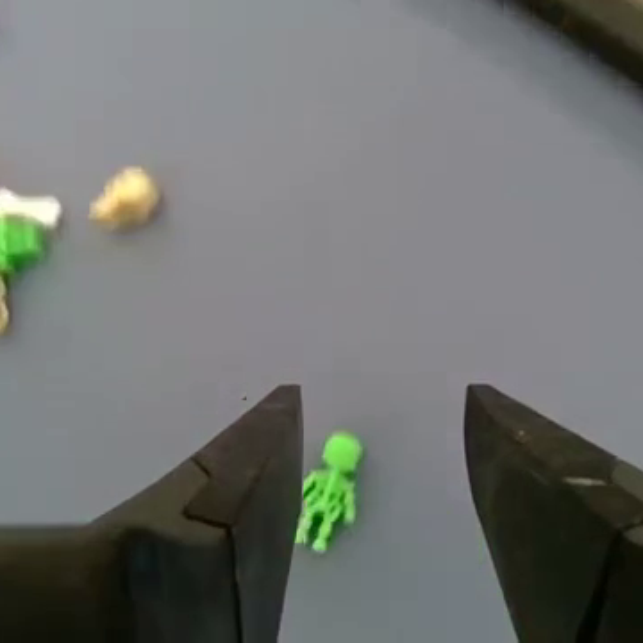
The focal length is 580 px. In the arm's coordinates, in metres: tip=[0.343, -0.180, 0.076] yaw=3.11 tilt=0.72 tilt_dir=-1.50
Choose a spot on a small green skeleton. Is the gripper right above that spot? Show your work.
Small green skeleton: at (331, 486)
Where the gripper would land: (385, 463)
Error right in the image ≈ -0.016 m
Error up in the image ≈ -0.008 m
Image right, in the arm's axes = (cos(yaw), sin(yaw)) = (cos(3.11), sin(3.11)) = (-1.000, 0.032)
Image up, in the arm's axes = (-sin(yaw), cos(yaw)) = (-0.032, -1.000)
Move = error right * image right + error up * image up = -0.016 * (-1.000, 0.032) + (-0.008) * (-0.032, -1.000) = (0.016, 0.007) m
New position = tip + move = (0.343, -0.180) + (0.016, 0.007) = (0.359, -0.173) m
Distance to move = sqrt(0.016^2 + 0.007^2) = 0.017 m
Lined up (within 0.02 m)? 0.017 < 0.02, so yes
